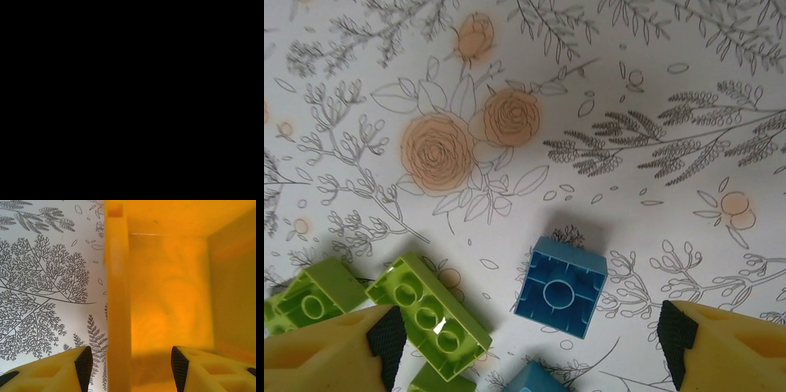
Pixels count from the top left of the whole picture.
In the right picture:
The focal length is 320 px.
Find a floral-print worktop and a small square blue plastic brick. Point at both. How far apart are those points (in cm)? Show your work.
Floral-print worktop: at (606, 98), depth: about 13.7 cm
Small square blue plastic brick: at (560, 286), depth: about 14.2 cm
Difference in the image plane: about 8.5 cm
Depth difference = 14.2 - 13.7 = 0.5 cm
Distance = sqrt(difference in the image plane^2 + depth difference^2) = sqrt(8.5^2 + 0.5^2) = 8.5 cm
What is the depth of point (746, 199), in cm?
13.2
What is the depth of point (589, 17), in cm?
13.3
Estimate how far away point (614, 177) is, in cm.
14.2
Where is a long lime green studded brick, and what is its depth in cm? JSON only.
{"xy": [439, 313], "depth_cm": 16.2}
